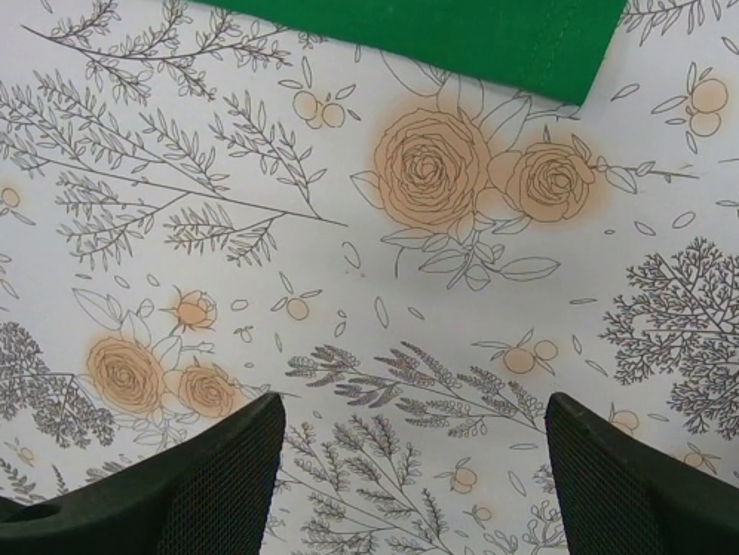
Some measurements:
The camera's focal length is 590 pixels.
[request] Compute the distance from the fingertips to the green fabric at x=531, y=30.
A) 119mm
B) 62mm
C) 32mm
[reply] A)
